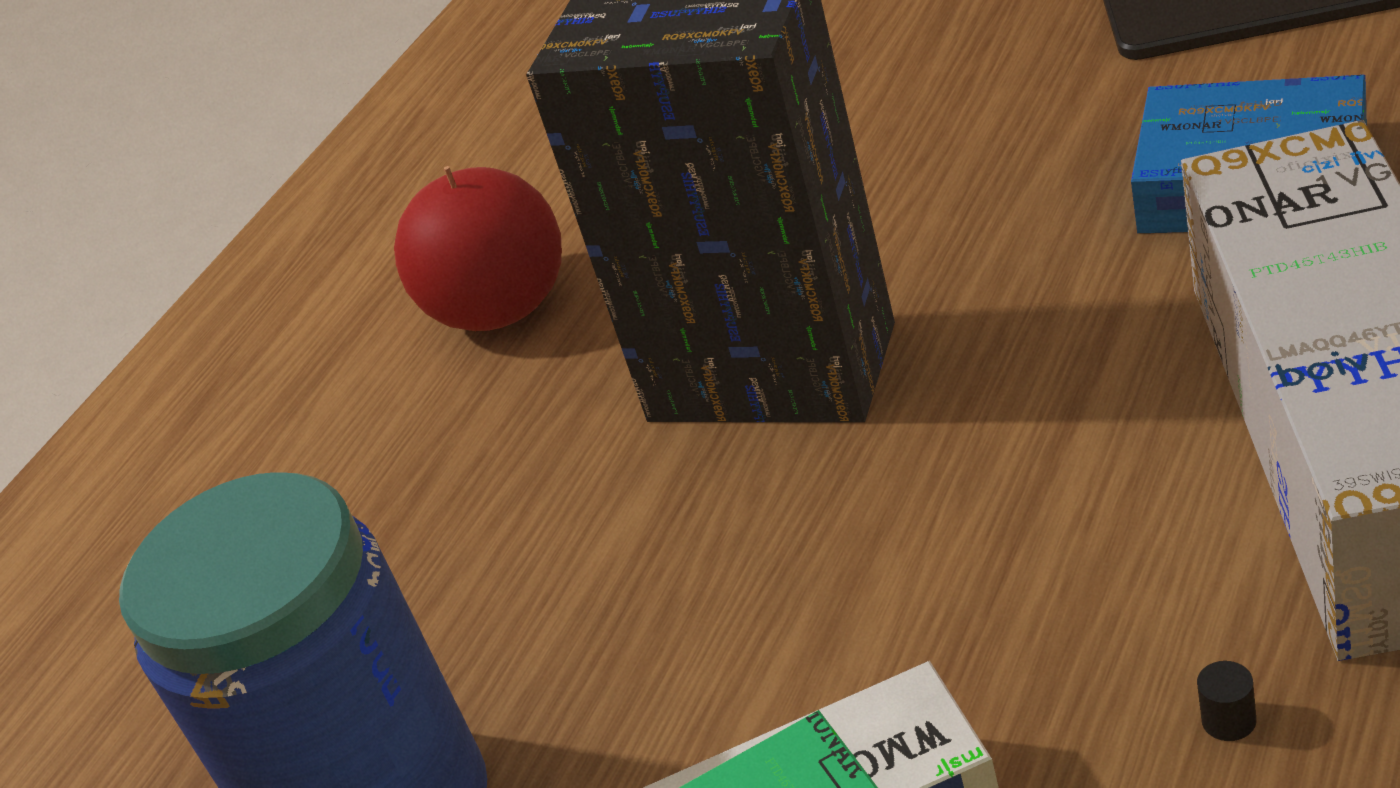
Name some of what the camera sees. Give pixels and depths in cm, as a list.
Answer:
- jar (291, 645): 56.3 cm

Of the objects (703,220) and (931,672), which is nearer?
(931,672)

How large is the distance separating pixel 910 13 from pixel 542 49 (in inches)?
13.66

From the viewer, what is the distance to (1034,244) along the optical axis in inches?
32.26

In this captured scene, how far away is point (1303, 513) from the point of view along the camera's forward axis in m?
0.62

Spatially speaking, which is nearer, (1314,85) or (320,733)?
(320,733)

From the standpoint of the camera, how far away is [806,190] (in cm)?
68.8

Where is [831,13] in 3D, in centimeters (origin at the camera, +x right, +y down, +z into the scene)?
(6.9, -20.1, 101.1)

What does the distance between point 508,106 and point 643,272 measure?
1.031 feet

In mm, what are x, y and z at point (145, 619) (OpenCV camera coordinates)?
(-164, 67, 568)

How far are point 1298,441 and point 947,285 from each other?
23.3 cm

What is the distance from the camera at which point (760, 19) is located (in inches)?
26.50

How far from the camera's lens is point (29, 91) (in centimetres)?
315.3

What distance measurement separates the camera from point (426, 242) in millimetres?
827

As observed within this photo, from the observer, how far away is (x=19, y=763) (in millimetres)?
729

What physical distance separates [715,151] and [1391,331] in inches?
9.39

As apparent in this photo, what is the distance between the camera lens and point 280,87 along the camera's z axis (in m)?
2.94

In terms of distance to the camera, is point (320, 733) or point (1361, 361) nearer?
point (320, 733)
